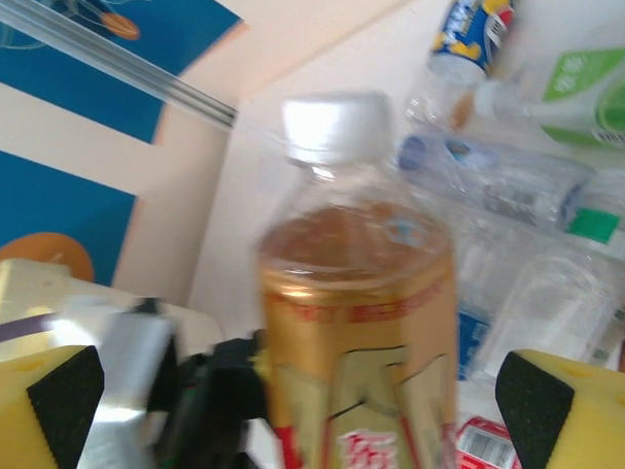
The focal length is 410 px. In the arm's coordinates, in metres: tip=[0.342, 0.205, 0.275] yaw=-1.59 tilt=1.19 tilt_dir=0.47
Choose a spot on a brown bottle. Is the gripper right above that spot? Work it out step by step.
Brown bottle: at (358, 288)
Going straight down, the gripper lands at: (404, 381)
Gap right in the image ≈ 0.006 m, after correcting for the viewing angle (in raw pixels, the point is left of the landing spot)
Gap up in the image ≈ 0.022 m
Image right, in the arm's axes = (cos(yaw), sin(yaw)) = (cos(-1.59), sin(-1.59)) = (-0.019, -1.000)
Image up, in the arm's axes = (-sin(yaw), cos(yaw)) = (1.000, -0.019)
Move = gap right × image right + gap up × image up = 0.006 × (-0.019, -1.000) + 0.022 × (1.000, -0.019) = (0.022, -0.006) m
New position = tip + move = (0.342, 0.205) + (0.022, -0.006) = (0.364, 0.199) m
Length of the move = √(0.022² + (-0.006)²) = 0.023 m
Lined up (within 0.02 m)? 0.023 ≥ 0.02, so no
